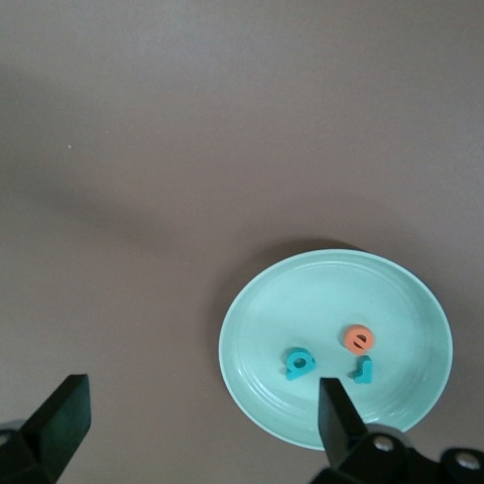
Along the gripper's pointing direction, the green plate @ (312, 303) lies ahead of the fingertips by 18.3 centimeters.
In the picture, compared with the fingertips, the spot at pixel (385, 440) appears lower.
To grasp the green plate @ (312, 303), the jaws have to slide right.
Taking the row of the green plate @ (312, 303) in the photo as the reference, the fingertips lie below it.
